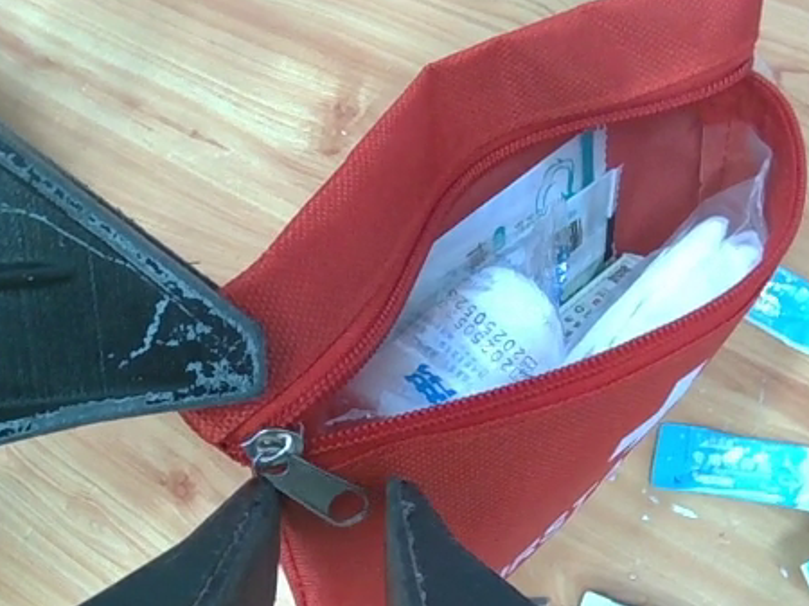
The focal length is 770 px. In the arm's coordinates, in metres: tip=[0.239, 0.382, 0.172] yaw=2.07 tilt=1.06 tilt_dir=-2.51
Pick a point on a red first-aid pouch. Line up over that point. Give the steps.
Red first-aid pouch: pixel (633, 65)
Going straight down, the gripper lands at: (322, 497)
Gap right in the picture ~ 0.064 m
Gap up in the picture ~ 0.090 m
Picture right, in the arm's axes = (cos(yaw), sin(yaw)) = (cos(2.07), sin(2.07)) = (-0.479, 0.878)
Picture up, in the arm's axes = (-sin(yaw), cos(yaw)) = (-0.878, -0.479)
Move = gap right * picture right + gap up * picture up = 0.064 * (-0.479, 0.878) + 0.090 * (-0.878, -0.479) = (-0.110, 0.013) m
New position = tip + move = (0.239, 0.382) + (-0.110, 0.013) = (0.129, 0.395) m
Length of the move = sqrt((-0.110)**2 + 0.013**2) = 0.111 m
Lined up to begin with (within 0.02 m)? 0.111 >= 0.02, so no
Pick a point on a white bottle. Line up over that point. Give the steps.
White bottle: pixel (480, 344)
Going straight down, the gripper lands at: (322, 497)
Gap right in the picture ~ 0.029 m
Gap up in the picture ~ 0.034 m
Picture right, in the arm's axes = (cos(yaw), sin(yaw)) = (cos(2.07), sin(2.07)) = (-0.479, 0.878)
Picture up, in the arm's axes = (-sin(yaw), cos(yaw)) = (-0.878, -0.479)
Move = gap right * picture right + gap up * picture up = 0.029 * (-0.479, 0.878) + 0.034 * (-0.878, -0.479) = (-0.044, 0.009) m
New position = tip + move = (0.239, 0.382) + (-0.044, 0.009) = (0.195, 0.391) m
Length of the move = sqrt((-0.044)**2 + 0.009**2) = 0.045 m
Lined up to begin with (within 0.02 m)? 0.045 >= 0.02, so no
